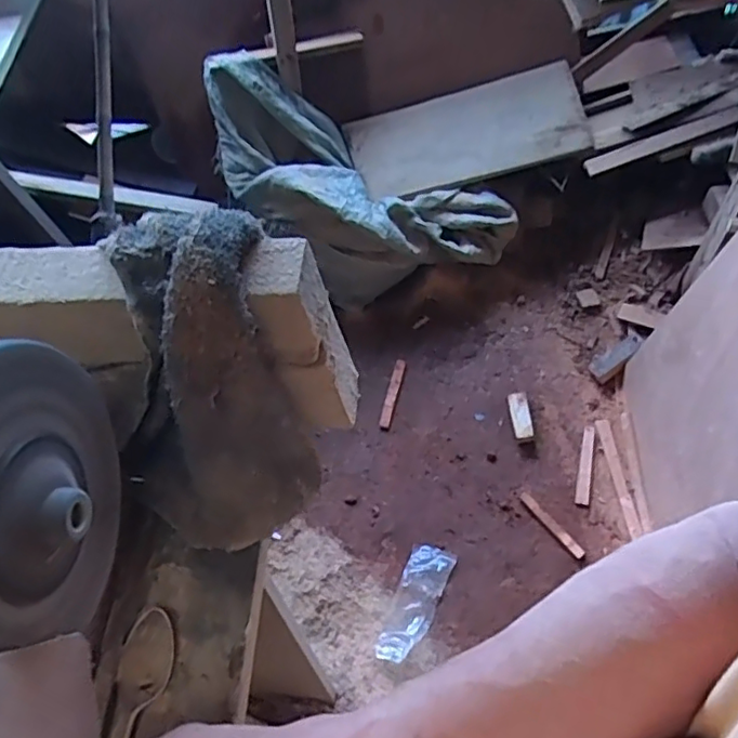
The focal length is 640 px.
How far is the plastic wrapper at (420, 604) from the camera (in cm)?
133.2
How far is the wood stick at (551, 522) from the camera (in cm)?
141.6
